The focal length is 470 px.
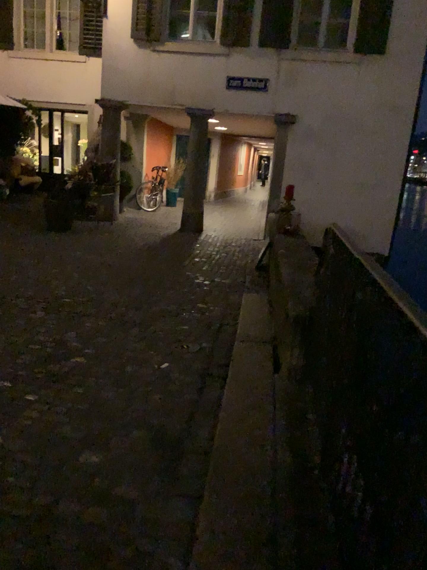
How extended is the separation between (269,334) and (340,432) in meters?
1.96

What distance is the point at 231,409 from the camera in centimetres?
261

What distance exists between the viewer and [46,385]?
2.78 m

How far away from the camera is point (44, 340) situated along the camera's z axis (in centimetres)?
339

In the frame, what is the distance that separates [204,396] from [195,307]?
1.78 meters

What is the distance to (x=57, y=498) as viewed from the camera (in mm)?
1866

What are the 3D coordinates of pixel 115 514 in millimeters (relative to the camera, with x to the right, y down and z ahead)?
(-378, 917, 1832)

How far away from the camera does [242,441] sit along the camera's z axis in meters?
2.31

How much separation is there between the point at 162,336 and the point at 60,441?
5.31 feet

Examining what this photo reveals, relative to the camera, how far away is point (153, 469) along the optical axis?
213cm

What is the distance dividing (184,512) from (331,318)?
113cm

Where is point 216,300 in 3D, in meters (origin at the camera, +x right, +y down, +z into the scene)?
(0.03, 0.23, 4.93)

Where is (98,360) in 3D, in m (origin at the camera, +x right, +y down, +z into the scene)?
(-0.78, 0.56, 3.20)

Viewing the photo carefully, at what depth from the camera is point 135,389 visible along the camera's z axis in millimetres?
2875

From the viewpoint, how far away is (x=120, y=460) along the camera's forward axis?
7.07 ft

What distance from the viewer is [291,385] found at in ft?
9.66
